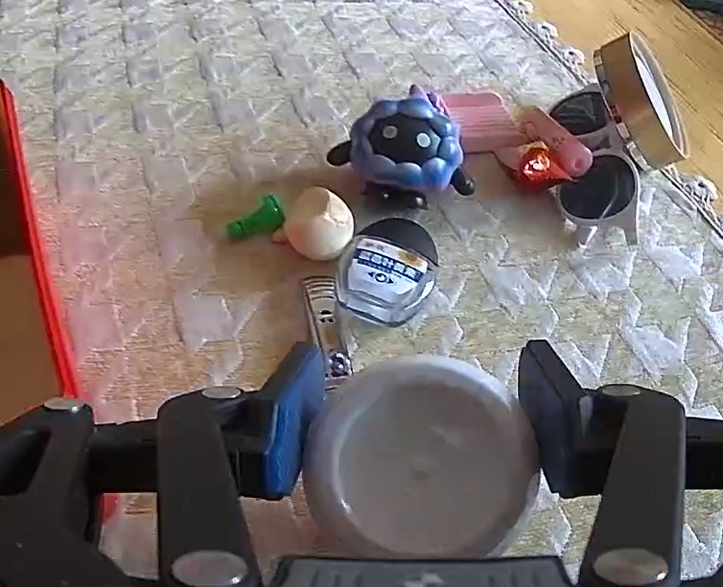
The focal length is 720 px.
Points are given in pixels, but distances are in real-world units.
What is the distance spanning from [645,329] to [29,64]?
0.361 meters

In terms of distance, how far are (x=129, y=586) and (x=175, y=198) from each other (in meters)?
0.276

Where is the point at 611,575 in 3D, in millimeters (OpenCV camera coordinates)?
(22, 27, 60)

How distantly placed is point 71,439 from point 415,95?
0.853 feet

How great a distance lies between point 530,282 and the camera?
308mm

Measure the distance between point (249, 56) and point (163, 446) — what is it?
0.354m

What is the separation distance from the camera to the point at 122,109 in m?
0.358

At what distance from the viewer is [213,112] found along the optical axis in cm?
36.4

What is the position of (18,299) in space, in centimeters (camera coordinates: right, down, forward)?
(-13.8, 0.6, 26.7)

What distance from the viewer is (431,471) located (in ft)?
0.385

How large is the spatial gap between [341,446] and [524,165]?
0.242 meters

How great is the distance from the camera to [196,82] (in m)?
0.381

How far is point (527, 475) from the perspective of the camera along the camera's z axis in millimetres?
118

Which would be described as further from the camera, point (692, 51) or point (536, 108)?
point (692, 51)

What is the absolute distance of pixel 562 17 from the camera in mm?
491

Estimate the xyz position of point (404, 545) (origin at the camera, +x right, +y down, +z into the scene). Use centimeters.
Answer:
(0.6, 4.1, 11.2)

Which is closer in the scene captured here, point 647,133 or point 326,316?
point 326,316

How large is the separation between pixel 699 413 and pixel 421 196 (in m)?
0.153

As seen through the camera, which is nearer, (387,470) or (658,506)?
(658,506)

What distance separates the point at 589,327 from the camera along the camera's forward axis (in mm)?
295

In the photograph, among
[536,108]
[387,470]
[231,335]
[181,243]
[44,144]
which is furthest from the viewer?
[536,108]

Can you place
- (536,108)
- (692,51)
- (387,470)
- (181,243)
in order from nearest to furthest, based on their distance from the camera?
(387,470) < (181,243) < (536,108) < (692,51)

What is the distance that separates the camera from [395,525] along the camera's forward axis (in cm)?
11.3
